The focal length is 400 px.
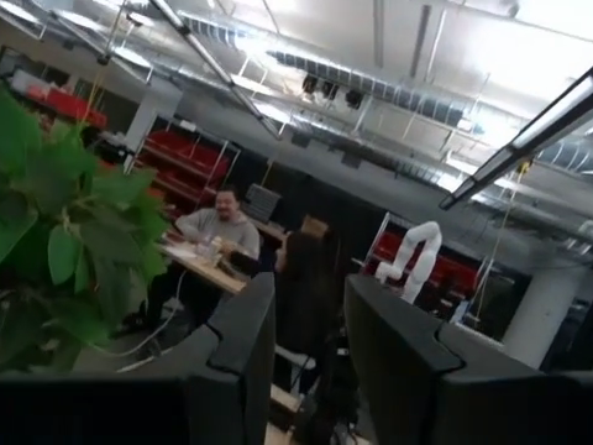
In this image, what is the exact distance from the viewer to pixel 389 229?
16.338 ft

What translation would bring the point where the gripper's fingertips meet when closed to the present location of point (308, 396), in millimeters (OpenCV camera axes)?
(22, 380, 808)

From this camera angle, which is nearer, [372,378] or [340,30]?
[372,378]

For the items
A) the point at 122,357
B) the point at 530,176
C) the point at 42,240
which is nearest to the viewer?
the point at 42,240

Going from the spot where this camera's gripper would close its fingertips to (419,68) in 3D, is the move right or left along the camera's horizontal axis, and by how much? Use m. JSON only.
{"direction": "right", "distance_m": 1.117}

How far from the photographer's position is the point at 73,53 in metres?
5.072

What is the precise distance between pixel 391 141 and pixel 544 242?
2.320m

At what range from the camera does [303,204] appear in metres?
5.206

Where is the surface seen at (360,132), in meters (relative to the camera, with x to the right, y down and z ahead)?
(0.731, -1.041, 4.710)

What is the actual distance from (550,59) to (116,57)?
15.897ft

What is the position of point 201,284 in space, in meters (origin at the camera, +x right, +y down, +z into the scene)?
(-0.661, 0.434, 2.750)

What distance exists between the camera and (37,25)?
4.998m

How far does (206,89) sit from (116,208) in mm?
5430

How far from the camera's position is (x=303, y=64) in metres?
4.164

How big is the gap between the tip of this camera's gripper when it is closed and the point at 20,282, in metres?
0.147

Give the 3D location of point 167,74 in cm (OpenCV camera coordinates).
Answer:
(-171.8, -196.0, 521.5)

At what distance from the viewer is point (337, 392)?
836 millimetres

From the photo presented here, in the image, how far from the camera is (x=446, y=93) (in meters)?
3.854

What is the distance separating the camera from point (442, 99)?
12.600ft

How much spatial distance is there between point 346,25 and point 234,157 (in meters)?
2.296

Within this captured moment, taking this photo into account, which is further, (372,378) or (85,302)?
(85,302)

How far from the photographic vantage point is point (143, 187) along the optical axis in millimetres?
255

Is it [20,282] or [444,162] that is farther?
[444,162]

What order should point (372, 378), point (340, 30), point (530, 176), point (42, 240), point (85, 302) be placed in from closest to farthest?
point (372, 378) < point (42, 240) < point (85, 302) < point (340, 30) < point (530, 176)

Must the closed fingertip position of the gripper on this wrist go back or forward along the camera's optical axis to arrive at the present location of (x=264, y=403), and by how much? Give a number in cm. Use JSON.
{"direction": "back", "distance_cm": 2.6}

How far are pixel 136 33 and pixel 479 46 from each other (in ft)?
12.849

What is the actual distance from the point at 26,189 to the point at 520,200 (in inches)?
209.35
